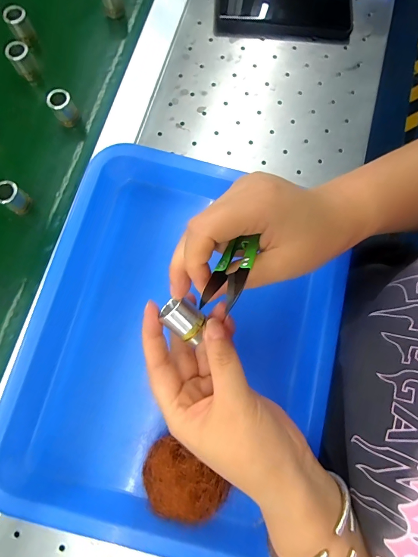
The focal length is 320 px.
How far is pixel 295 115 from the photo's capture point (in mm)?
355

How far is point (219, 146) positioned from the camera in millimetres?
346

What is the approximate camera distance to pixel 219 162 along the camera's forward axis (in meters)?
0.344

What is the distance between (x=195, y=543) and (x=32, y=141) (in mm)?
426

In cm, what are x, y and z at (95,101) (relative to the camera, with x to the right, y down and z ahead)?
(-12.8, -19.9, 35.7)

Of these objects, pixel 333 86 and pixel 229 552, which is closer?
pixel 229 552

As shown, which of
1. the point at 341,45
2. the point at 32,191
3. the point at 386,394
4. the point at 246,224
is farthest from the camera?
the point at 341,45

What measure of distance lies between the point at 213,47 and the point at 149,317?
342 millimetres

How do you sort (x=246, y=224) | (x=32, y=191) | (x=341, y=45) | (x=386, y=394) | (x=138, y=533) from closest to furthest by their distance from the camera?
(x=246, y=224), (x=386, y=394), (x=138, y=533), (x=32, y=191), (x=341, y=45)

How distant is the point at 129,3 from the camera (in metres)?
0.398

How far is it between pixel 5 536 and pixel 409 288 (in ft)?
1.215

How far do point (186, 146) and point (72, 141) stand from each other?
12.8cm

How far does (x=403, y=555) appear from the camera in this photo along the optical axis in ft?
0.560

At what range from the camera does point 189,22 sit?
1.236 feet

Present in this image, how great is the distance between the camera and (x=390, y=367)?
0.711 feet

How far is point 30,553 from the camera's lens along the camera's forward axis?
0.853ft

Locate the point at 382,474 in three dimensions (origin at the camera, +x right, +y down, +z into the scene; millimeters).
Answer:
(105, 118, 191)

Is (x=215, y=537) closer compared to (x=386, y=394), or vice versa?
(x=386, y=394)

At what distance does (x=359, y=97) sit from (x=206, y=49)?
18.5cm

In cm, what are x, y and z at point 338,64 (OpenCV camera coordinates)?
(15.2, -25.1, 37.1)

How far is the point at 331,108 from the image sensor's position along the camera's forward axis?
14.13 inches

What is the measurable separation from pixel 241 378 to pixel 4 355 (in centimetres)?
23.8

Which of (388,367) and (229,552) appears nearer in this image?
(388,367)
